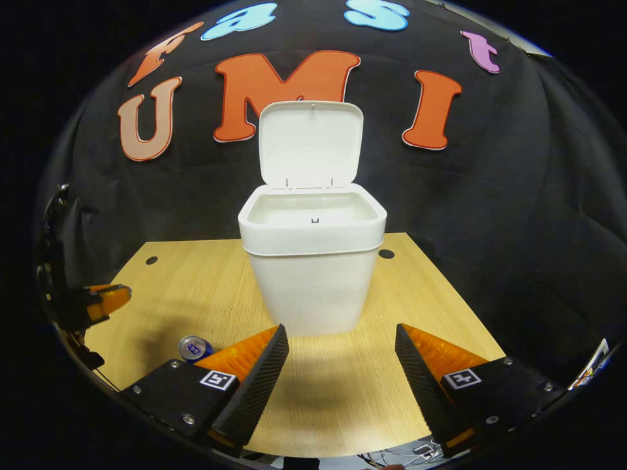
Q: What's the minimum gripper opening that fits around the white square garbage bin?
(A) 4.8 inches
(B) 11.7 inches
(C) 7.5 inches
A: (C)
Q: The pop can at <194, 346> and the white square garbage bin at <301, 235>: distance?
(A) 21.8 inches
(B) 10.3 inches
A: (B)
